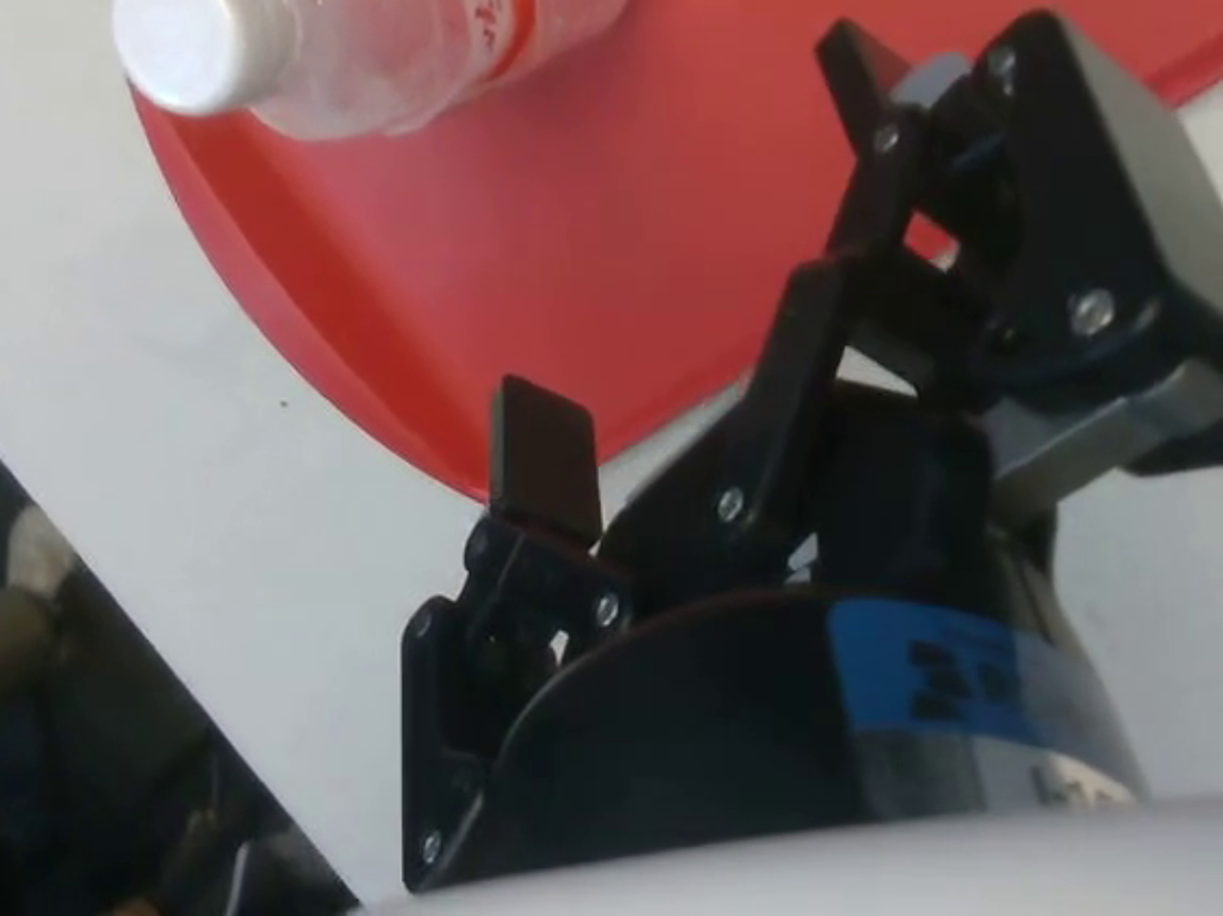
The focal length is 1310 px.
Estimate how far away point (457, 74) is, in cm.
32.1
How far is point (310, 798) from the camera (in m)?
0.677
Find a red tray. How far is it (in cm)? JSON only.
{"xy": [590, 234], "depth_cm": 49.5}
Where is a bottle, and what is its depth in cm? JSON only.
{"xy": [338, 7], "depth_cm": 28.5}
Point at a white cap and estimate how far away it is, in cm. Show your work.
Position in the image: (208, 29)
Opposite edges: (113, 30), (299, 30)
Size in pixels = 299 - 113 = 186 px
Real size ≈ 3.7 cm
Depth = focal length · real size / size in pixels = 1310 · 3.7 / 186 = 26.1 cm
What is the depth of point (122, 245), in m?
0.582
